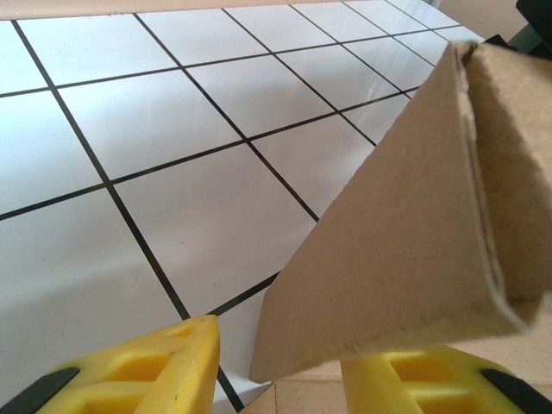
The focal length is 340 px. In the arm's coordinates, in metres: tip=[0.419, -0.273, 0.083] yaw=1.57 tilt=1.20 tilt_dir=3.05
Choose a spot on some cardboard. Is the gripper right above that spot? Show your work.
Cardboard: pixel (464, 147)
Spot straight below the gripper: (239, 396)
Error right in the image ≈ 0.006 m
Error up in the image ≈ -0.003 m
Image right, in the arm's axes = (cos(yaw), sin(yaw)) = (cos(1.57), sin(1.57)) = (0.001, 1.000)
Image up, in the arm's axes = (-sin(yaw), cos(yaw)) = (-1.000, 0.001)
Move = error right × image right + error up × image up = 0.006 × (0.001, 1.000) + (-0.003) × (-1.000, 0.001) = (0.003, 0.006) m
New position = tip + move = (0.419, -0.273) + (0.003, 0.006) = (0.422, -0.267) m
Length of the move = √(0.003² + 0.006²) = 0.007 m
Lined up (within 0.02 m)? 0.007 < 0.02, so yes
